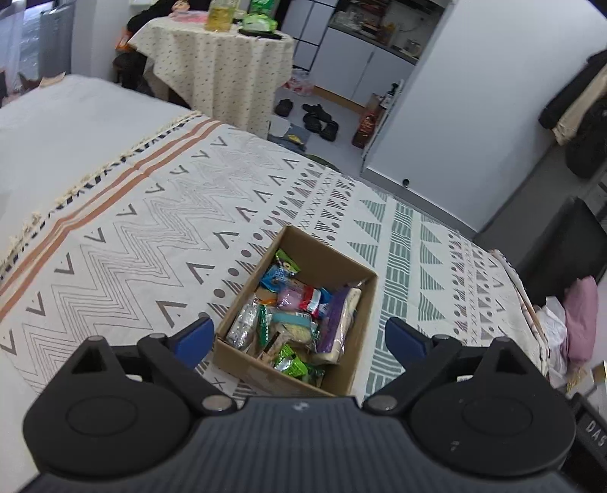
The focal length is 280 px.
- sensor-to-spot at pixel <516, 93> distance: 0.986 m.
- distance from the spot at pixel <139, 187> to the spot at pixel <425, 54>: 1.501 m.
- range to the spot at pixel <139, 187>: 0.481 m.
